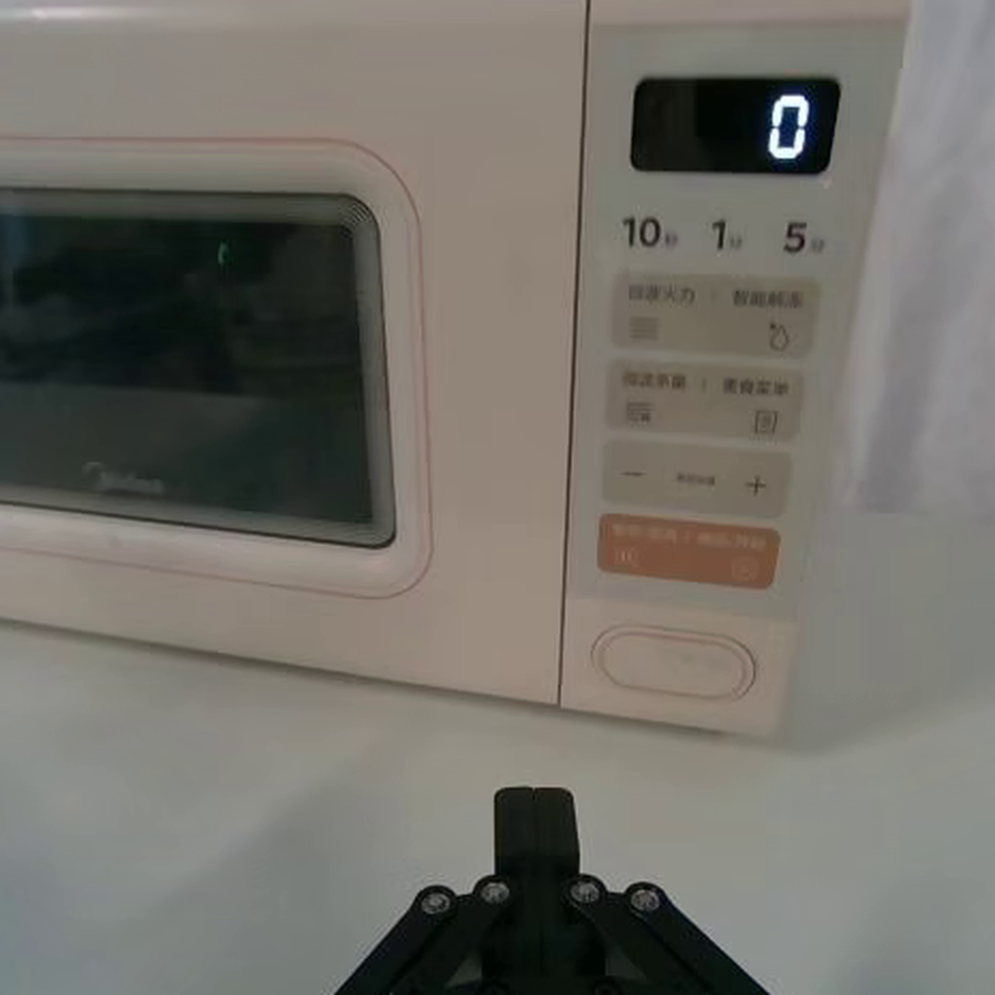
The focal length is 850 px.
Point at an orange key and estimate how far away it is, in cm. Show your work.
Location: (687, 550)
Edge pixels: (600, 543), (776, 560)
Size in pixels = √((776 − 600)² + (560 − 543)²) = 177 px
Physical size ≈ 5.7 cm
Distance from the camera = focal length × physical size / size in pixels = 850 × 5.7 / 177 = 27.4 cm
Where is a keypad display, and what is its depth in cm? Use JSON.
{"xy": [737, 125], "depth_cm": 22.0}
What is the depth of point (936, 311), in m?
0.518
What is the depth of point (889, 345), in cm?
53.4
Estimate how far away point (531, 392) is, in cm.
26.8
